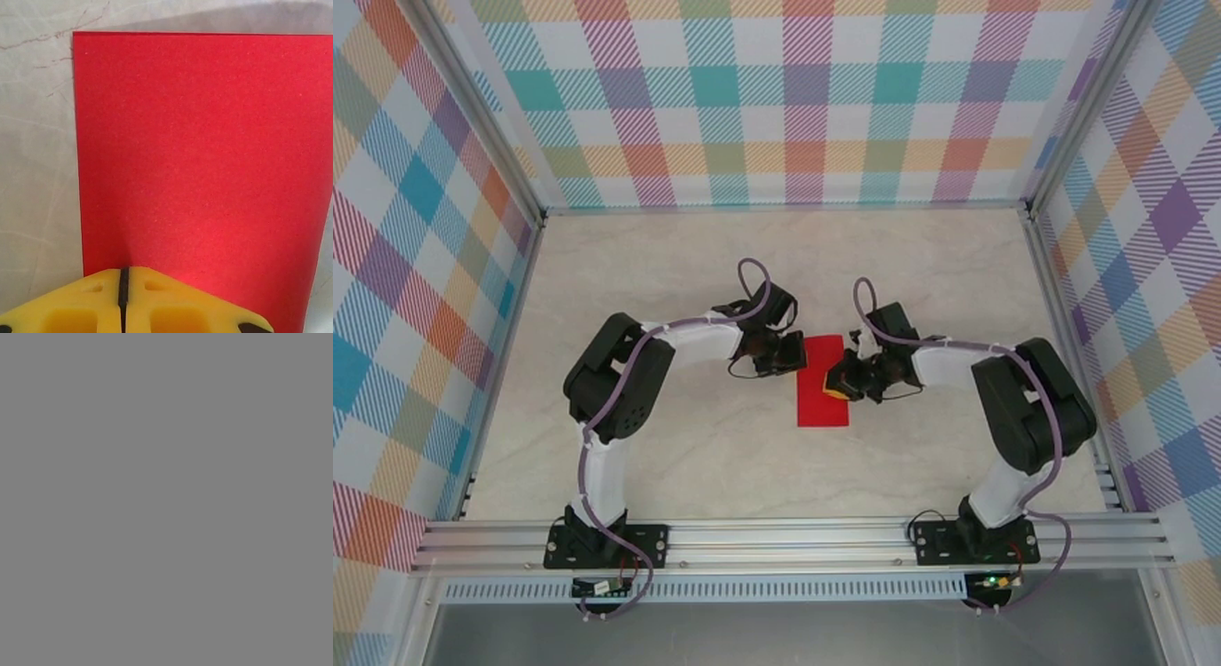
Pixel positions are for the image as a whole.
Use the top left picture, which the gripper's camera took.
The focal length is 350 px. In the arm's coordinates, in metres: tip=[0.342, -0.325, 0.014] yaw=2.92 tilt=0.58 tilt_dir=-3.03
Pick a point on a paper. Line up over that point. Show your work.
Paper: pixel (213, 155)
Where the gripper would land: (121, 285)
Gap right in the image ≈ 0.029 m
Gap up in the image ≈ 0.032 m
Image right, in the arm's axes = (cos(yaw), sin(yaw)) = (cos(2.92), sin(2.92)) = (-0.976, 0.220)
Image up, in the arm's axes = (-sin(yaw), cos(yaw)) = (-0.220, -0.976)
Move = gap right * image right + gap up * image up = 0.029 * (-0.976, 0.220) + 0.032 * (-0.220, -0.976) = (-0.035, -0.025) m
Target = tip + move = (0.342, -0.325) + (-0.035, -0.025) = (0.307, -0.350) m
Distance to move = sqrt((-0.035)^2 + (-0.025)^2) = 0.043 m
Lined up already (within 0.02 m)? 0.043 >= 0.02, so no
